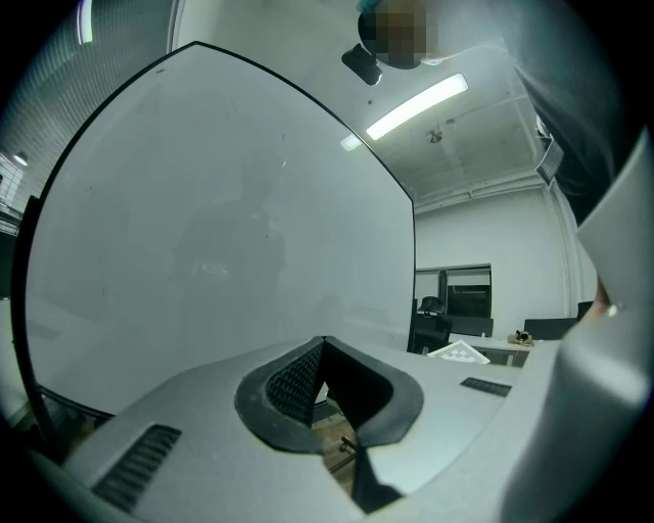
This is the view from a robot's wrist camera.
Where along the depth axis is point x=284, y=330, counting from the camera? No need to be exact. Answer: ~25 cm
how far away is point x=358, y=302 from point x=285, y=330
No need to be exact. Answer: ~19 cm
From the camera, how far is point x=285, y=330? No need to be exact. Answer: ~25 cm
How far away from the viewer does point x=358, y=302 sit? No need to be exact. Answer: ~37 cm
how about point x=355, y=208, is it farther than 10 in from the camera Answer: Yes
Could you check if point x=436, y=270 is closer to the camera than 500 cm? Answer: Yes
